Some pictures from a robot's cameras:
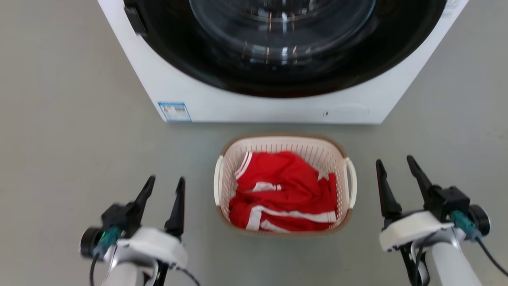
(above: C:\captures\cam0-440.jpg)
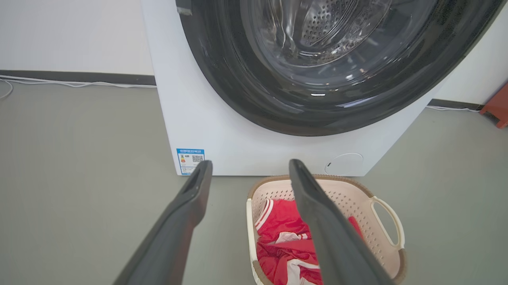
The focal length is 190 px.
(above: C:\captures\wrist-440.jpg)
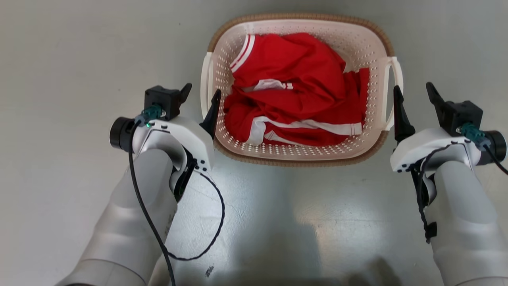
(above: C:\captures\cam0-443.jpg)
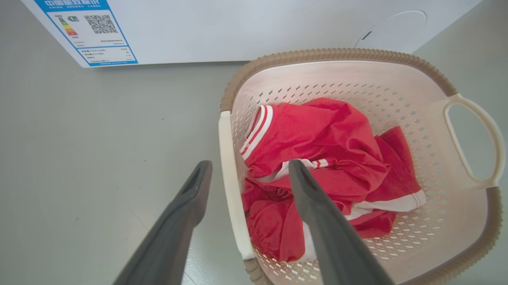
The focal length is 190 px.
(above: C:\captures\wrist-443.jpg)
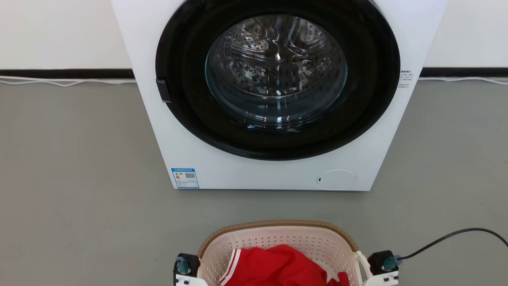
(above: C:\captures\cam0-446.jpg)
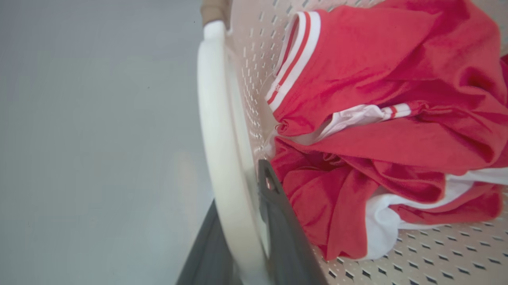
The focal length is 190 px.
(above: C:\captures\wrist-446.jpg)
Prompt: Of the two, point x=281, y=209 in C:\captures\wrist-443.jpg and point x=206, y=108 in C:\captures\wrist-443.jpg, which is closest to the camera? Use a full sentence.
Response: Weighing point x=281, y=209 in C:\captures\wrist-443.jpg against point x=206, y=108 in C:\captures\wrist-443.jpg for camera distance, the nearer is point x=281, y=209 in C:\captures\wrist-443.jpg.

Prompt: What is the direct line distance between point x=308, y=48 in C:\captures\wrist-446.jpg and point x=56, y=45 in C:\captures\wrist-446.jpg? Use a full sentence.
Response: A string stretched from point x=308, y=48 in C:\captures\wrist-446.jpg to point x=56, y=45 in C:\captures\wrist-446.jpg would measure 22.6 in.

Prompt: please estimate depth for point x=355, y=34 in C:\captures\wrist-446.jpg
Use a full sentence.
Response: Relative to the camera, point x=355, y=34 in C:\captures\wrist-446.jpg sits at a depth of 5.5 in.

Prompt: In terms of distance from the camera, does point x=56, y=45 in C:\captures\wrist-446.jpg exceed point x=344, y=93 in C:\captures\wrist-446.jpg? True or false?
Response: true

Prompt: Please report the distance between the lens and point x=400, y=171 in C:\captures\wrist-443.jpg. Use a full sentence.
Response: The depth of point x=400, y=171 in C:\captures\wrist-443.jpg is 11.1 in.

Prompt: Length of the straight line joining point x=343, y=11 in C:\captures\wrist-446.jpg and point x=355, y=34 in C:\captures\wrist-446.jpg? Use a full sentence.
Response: A straight line from point x=343, y=11 in C:\captures\wrist-446.jpg to point x=355, y=34 in C:\captures\wrist-446.jpg would be 0.8 in long.

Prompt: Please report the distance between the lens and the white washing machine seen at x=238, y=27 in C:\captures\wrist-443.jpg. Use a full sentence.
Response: The camera sees the white washing machine seen at x=238, y=27 in C:\captures\wrist-443.jpg at a depth of 11.5 in.

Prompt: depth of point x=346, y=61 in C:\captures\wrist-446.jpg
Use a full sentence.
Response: Point x=346, y=61 in C:\captures\wrist-446.jpg sits 5.6 in from the camera.

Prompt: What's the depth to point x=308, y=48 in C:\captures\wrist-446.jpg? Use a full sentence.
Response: The depth of point x=308, y=48 in C:\captures\wrist-446.jpg is 5.3 in.

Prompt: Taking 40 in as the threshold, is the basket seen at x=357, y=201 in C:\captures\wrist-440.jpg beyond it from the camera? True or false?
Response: false

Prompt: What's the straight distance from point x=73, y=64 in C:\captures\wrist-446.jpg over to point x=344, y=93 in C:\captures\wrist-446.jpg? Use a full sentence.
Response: Measured in 3D, the distance from point x=73, y=64 in C:\captures\wrist-446.jpg to point x=344, y=93 in C:\captures\wrist-446.jpg is 21.7 in.

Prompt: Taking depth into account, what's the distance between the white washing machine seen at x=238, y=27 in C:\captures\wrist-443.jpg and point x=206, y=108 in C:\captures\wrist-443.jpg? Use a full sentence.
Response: Taking depth into account, the white washing machine seen at x=238, y=27 in C:\captures\wrist-443.jpg and point x=206, y=108 in C:\captures\wrist-443.jpg are 5.5 in apart.

